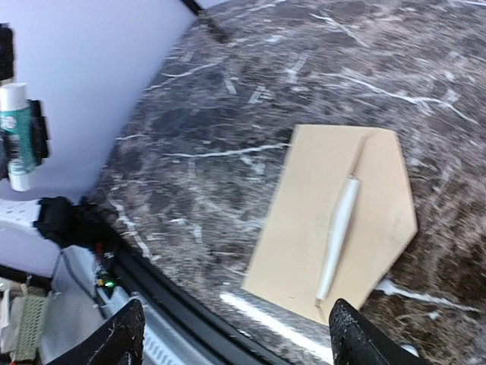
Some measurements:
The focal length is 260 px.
Relative to the gripper's fingertips, the glue stick located at <20, 182> is positioned 16.9 cm to the left, 2.0 cm up and 7.8 cm forward.
The gap from the gripper tips to the envelope located at <326, 155> is around 23.8 cm.
